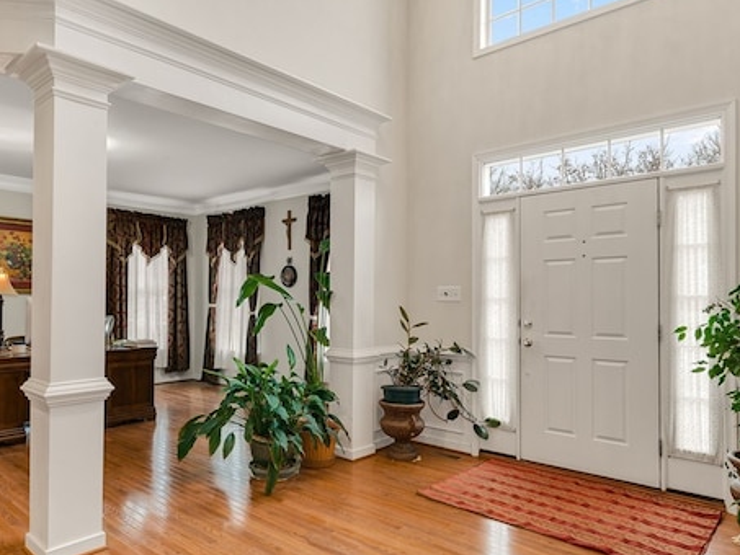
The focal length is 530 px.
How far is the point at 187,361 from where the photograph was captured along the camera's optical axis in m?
7.76

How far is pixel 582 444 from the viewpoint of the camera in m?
3.87

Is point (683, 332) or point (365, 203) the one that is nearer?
point (683, 332)

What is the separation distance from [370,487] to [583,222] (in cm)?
237

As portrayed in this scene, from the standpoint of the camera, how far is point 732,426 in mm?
3349

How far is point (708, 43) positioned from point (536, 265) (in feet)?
5.55

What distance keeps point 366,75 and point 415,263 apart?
1.59m

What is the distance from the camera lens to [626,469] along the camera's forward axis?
3.70 m

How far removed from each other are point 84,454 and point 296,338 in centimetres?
396

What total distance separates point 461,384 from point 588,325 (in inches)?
42.5

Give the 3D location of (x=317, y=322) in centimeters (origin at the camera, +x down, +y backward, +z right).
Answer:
(54, -632, -64)

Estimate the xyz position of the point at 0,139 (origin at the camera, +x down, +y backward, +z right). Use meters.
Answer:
(-1.23, -4.59, -3.30)

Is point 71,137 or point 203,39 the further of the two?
point 203,39

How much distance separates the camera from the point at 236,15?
3274 millimetres

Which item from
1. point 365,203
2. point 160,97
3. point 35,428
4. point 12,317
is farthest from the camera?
point 12,317

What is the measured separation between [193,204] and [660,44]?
19.9 feet

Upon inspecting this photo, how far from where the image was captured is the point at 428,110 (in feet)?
15.5

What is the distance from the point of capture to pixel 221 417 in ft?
11.2

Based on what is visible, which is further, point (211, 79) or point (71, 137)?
point (211, 79)

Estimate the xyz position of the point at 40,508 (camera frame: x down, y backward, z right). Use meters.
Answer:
(1.08, -2.31, -1.54)

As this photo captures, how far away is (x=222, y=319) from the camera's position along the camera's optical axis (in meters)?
7.48

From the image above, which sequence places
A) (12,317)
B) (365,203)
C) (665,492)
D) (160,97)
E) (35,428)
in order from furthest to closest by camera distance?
(12,317)
(365,203)
(665,492)
(160,97)
(35,428)

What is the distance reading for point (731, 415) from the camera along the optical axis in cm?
337
